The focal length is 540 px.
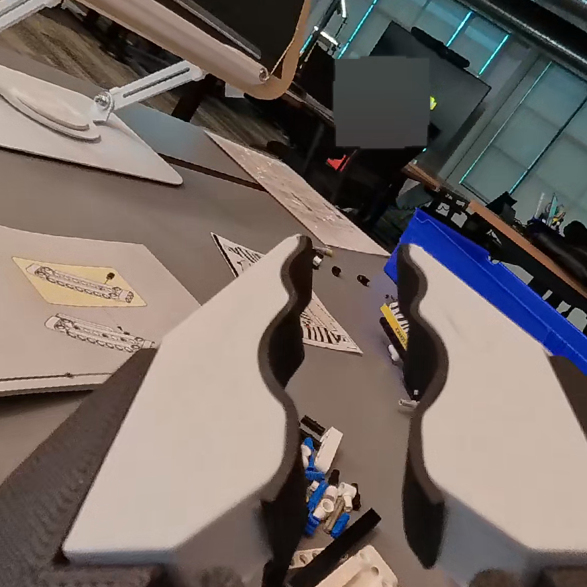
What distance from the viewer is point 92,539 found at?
6.8cm

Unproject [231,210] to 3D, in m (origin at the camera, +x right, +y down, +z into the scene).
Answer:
(-0.063, -0.090, 0.613)

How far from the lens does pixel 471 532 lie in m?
0.07

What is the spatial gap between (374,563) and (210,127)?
4447mm

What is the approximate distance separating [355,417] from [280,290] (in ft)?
0.96

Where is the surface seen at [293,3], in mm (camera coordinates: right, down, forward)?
(4, -277, 524)

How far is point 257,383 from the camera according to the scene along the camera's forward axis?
0.291ft

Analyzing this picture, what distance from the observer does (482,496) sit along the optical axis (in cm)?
6.7

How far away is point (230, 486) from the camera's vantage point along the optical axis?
0.07 m

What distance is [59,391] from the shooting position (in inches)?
10.04

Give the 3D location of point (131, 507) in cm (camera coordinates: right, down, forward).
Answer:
(-2.0, 2.7, 7.2)

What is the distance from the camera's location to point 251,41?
1.635ft

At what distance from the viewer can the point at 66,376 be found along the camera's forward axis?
0.833ft

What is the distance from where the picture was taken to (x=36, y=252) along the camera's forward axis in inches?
13.05
